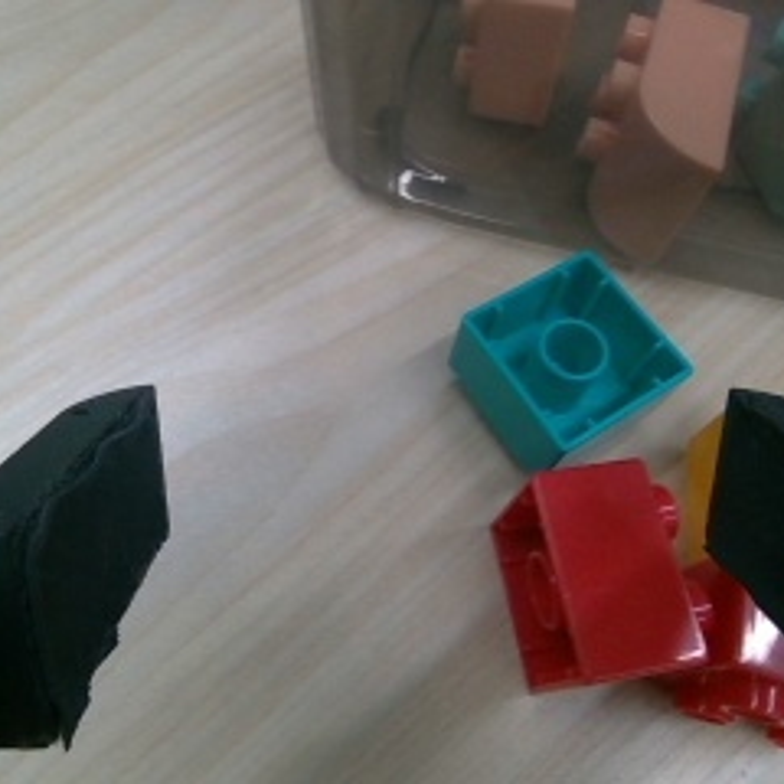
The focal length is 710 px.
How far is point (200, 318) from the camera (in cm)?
15.7
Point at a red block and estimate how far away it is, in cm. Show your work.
Position in the image: (586, 530)
Opposite edges: (573, 469), (616, 677)
Apparent span = sqrt((616 - 573)**2 + (677 - 469)**2) = 212 px
True span ~ 3.1 cm
Distance = focal length * true span / apparent span = 710 * 3.1 / 212 = 10.4 cm
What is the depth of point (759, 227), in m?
0.152
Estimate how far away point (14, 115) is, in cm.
18.0
